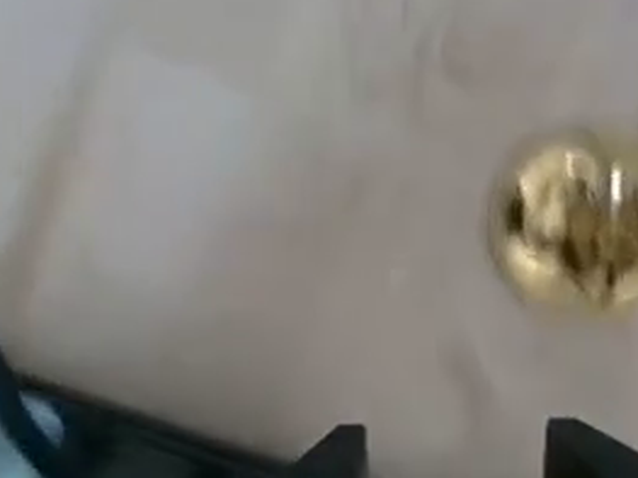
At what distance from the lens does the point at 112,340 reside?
0.275m

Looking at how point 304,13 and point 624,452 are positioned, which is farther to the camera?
point 304,13

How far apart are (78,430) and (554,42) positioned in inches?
7.97

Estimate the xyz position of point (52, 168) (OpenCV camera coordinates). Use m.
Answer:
(-0.087, -0.022, 0.267)

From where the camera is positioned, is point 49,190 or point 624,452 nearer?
point 624,452

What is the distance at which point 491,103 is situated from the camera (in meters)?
0.270

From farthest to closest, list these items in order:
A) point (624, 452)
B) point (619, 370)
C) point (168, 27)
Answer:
1. point (619, 370)
2. point (168, 27)
3. point (624, 452)

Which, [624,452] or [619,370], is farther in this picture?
[619,370]

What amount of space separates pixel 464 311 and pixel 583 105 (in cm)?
8.3

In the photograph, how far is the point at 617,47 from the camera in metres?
0.269

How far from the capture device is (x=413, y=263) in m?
0.275

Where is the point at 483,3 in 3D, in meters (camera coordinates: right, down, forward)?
(0.055, -0.078, 0.265)

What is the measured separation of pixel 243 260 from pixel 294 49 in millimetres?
72

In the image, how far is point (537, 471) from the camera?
0.287 meters

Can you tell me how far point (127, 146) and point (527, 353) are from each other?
0.515 feet

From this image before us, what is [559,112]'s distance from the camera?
0.888 feet

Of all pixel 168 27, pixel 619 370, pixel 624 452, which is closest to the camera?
pixel 624 452

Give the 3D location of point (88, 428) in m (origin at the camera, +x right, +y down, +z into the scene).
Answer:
(-0.072, 0.060, 0.249)

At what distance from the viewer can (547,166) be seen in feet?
0.893

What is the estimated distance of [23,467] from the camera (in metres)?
0.253

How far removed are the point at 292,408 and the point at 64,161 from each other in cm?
11.4

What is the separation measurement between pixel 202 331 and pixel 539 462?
13.5 cm

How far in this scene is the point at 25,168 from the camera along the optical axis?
0.875 ft
